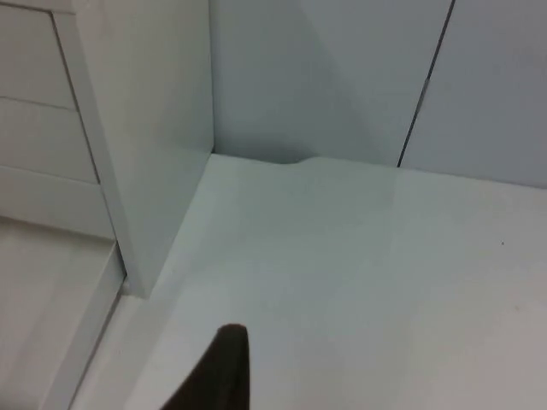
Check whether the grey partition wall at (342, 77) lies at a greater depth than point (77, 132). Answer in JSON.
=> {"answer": true}
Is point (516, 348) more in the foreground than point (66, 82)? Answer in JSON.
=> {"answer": false}
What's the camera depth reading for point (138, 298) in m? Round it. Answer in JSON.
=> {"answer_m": 0.56}
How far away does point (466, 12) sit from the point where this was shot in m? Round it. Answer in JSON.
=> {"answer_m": 0.55}
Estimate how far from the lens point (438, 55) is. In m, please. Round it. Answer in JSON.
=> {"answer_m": 0.59}
